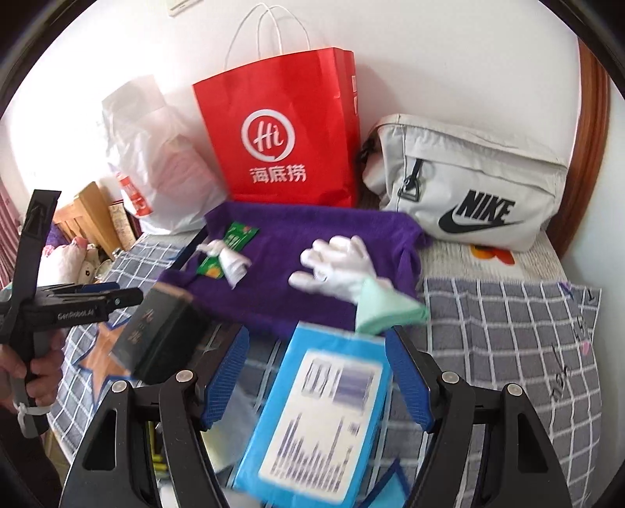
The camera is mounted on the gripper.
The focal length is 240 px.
<question>Pixel (479, 315) vs pixel (138, 300): is the first one farther from the camera?</question>
<answer>Yep</answer>
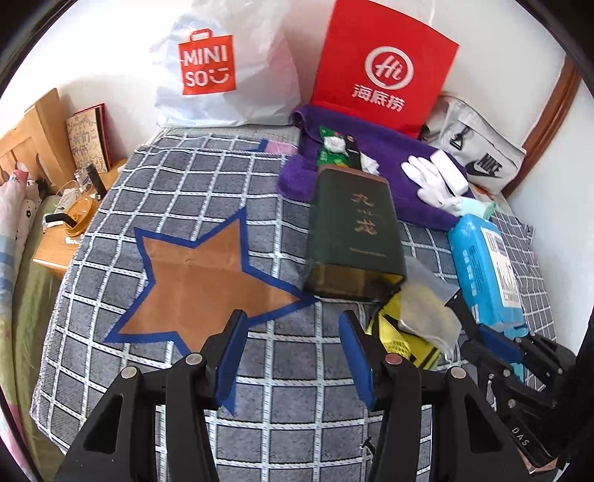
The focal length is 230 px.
<question>Pixel (139, 162) vs pixel (120, 156): is the first one farther from the camera?</question>
<answer>Nope</answer>
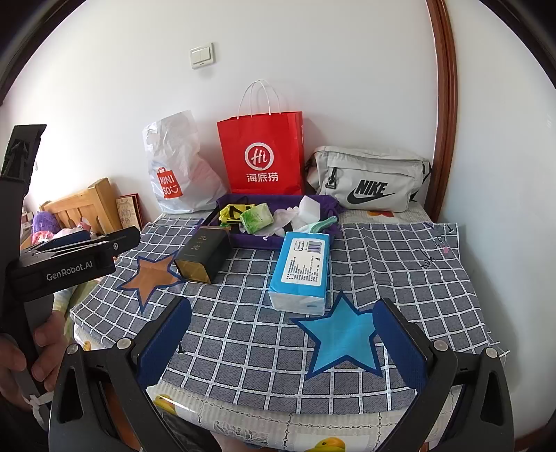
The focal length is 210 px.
<question>Pixel (449, 214) vs pixel (134, 295): is the first one farther from the camera?</question>
<answer>Yep</answer>
